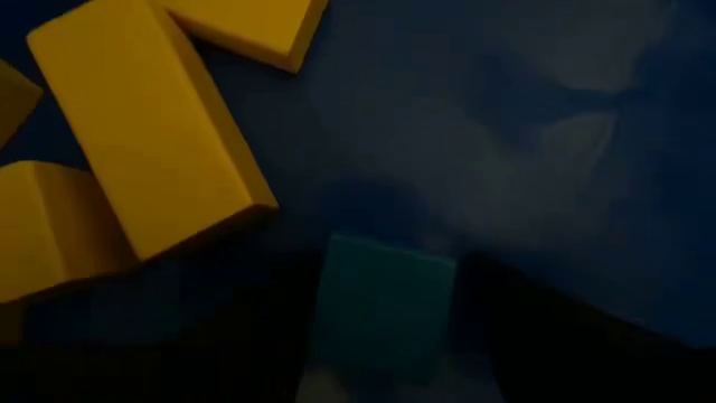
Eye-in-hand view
Which is farther from the spot the photo was taken from, pixel [100, 56] or pixel [275, 115]?
Pixel [275, 115].
Estimate the camera's range to the teal-green block at [385, 297]. No need to be exact. Write numbers in words.
Nine centimetres.
Please identify which of pixel [536, 212] and pixel [620, 324] is nearest the camera.
Pixel [620, 324].
For this image, is pixel [570, 137] less than 26 centimetres away from the camera?
Yes.
Depth estimate for pixel [72, 184], please. No need to be exact. Write numbers in words.
Nine centimetres.
Work out how far pixel [402, 273] is from the camera's viewpoint. No need to be exact. Write numbers in words.
Nine centimetres.
What's the spatial distance between the teal-green block at [385, 297] and pixel [275, 115]? No need to be exact. Write numbers in words.
Six centimetres.
